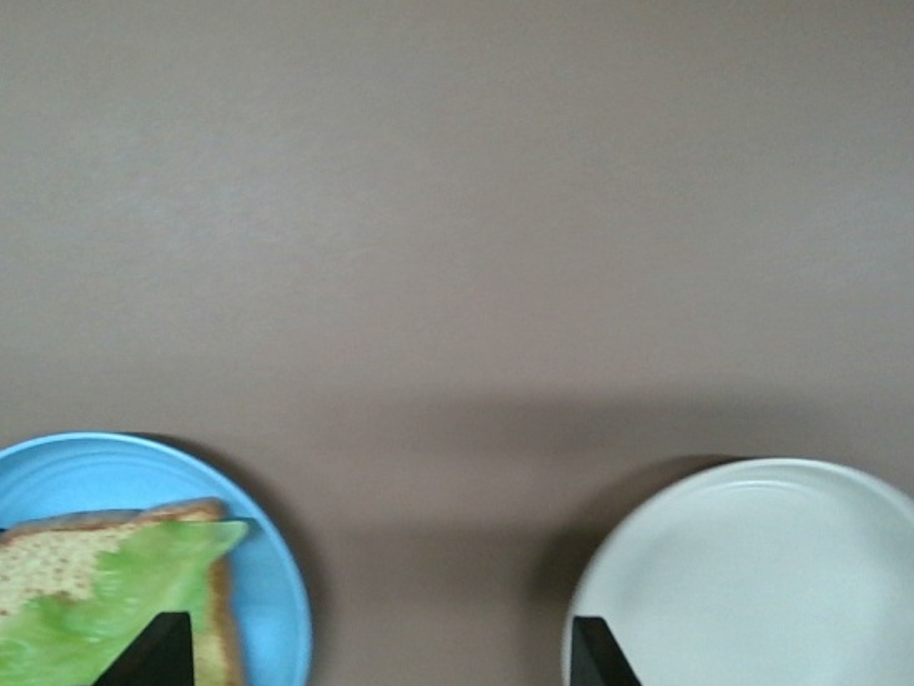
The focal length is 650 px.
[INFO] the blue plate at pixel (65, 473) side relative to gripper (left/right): left
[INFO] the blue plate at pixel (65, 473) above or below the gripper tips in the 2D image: above
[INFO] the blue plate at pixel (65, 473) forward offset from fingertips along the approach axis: 0.157 m
